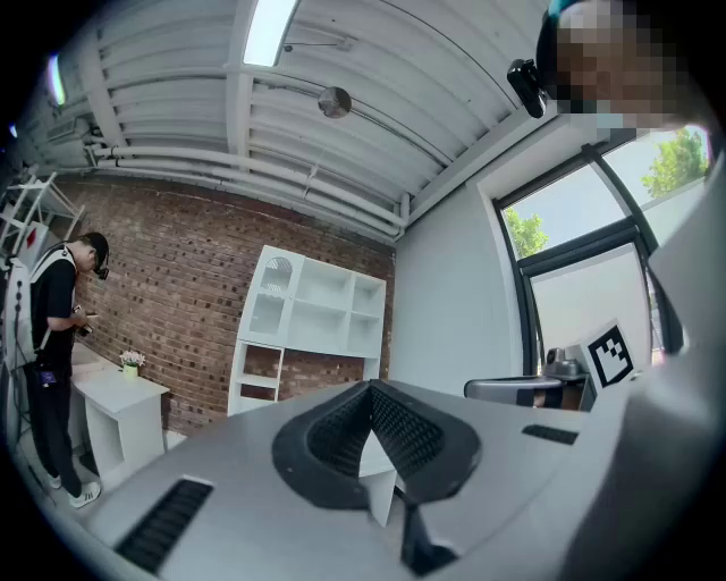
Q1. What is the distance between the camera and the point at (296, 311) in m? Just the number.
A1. 1.28

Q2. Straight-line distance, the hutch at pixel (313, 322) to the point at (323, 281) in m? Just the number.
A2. 0.36

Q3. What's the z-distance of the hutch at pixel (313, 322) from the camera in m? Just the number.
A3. 1.32

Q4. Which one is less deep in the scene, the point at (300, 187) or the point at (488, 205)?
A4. point at (488, 205)

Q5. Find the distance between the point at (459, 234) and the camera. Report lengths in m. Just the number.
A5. 1.24

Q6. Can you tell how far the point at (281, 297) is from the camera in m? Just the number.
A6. 1.04

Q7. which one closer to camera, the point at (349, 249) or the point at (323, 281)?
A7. point at (323, 281)

